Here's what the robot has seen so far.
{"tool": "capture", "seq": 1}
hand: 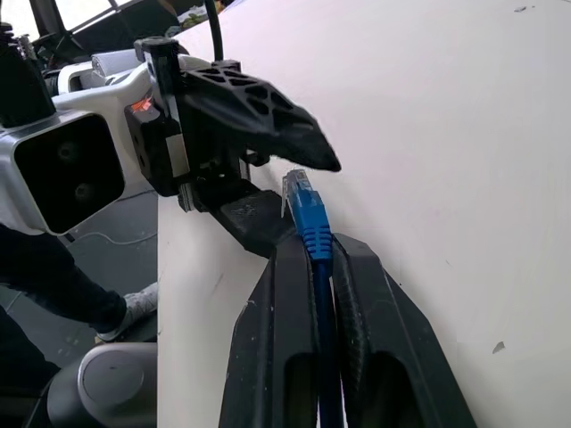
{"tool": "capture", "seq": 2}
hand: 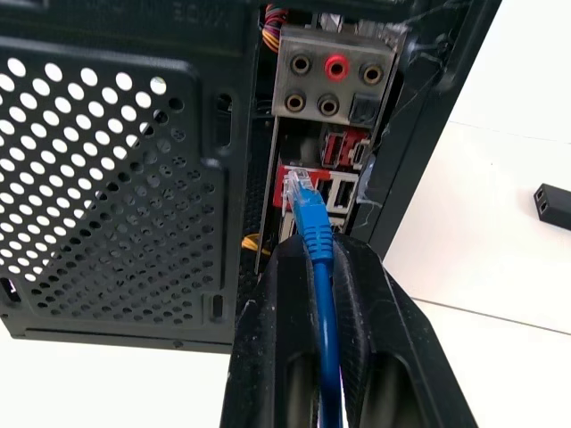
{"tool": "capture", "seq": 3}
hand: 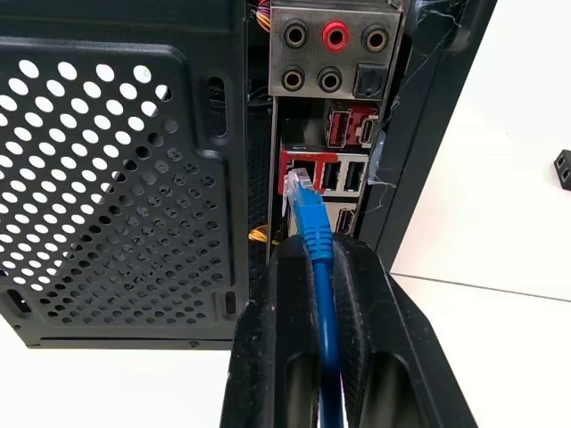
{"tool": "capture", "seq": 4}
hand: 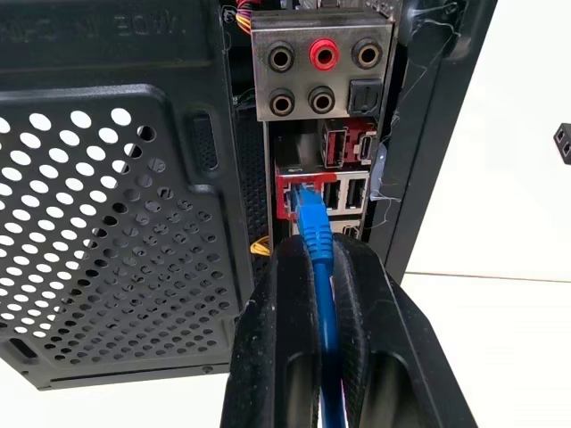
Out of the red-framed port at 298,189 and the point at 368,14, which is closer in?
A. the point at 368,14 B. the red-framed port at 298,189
A
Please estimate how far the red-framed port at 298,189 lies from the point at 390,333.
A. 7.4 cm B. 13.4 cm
A
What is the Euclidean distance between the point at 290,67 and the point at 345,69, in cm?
1.6 cm.
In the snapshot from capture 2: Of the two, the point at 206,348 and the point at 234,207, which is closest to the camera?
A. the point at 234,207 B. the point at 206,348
A
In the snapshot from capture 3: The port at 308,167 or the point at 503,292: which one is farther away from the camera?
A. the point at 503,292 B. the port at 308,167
A
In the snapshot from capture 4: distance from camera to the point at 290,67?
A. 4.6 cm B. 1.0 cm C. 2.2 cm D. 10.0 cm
D
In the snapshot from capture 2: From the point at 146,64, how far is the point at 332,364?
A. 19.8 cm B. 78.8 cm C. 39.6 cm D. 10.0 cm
D
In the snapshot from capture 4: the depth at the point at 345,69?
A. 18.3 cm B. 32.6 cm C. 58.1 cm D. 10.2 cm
D
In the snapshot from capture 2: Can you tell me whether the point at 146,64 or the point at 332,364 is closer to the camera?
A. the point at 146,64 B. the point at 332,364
B
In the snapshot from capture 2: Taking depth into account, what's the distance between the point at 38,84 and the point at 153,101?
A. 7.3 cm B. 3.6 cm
B
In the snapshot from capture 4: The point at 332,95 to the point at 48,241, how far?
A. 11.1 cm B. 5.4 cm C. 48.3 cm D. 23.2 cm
A
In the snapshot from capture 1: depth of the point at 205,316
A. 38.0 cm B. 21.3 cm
B
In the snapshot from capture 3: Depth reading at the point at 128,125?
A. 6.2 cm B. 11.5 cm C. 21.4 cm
B
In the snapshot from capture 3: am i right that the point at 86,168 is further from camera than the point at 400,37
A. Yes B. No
A
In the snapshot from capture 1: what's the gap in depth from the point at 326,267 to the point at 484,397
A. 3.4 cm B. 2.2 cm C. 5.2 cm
C
